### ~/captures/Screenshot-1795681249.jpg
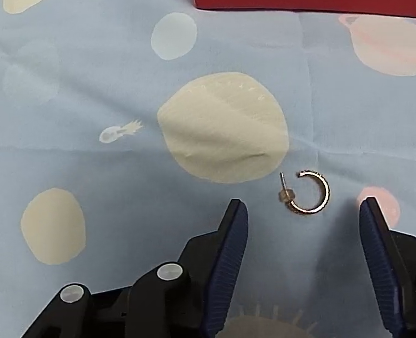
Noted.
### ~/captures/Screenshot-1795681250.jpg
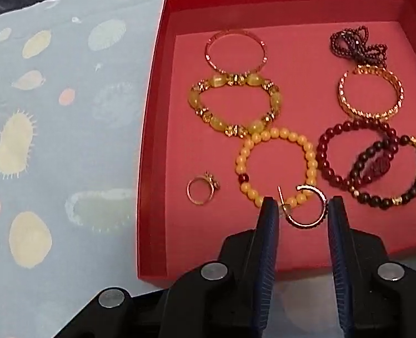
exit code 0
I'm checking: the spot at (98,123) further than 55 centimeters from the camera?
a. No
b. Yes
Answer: a. No
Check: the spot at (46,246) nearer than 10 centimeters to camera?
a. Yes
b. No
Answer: b. No
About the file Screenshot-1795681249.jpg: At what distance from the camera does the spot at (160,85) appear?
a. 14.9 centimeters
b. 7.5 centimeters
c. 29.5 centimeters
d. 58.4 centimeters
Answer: a. 14.9 centimeters
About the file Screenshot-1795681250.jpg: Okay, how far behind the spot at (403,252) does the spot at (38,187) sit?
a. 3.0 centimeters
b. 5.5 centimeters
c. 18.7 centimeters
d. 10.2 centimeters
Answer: d. 10.2 centimeters
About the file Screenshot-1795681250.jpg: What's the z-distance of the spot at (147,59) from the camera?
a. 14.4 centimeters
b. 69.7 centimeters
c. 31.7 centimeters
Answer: c. 31.7 centimeters
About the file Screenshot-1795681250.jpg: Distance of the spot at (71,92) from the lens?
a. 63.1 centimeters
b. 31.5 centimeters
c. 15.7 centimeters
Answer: b. 31.5 centimeters
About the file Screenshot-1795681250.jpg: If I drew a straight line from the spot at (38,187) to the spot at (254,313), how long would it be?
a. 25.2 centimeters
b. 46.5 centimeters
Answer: a. 25.2 centimeters
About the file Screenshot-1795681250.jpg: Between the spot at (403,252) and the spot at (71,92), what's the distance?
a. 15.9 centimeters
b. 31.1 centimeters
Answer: b. 31.1 centimeters
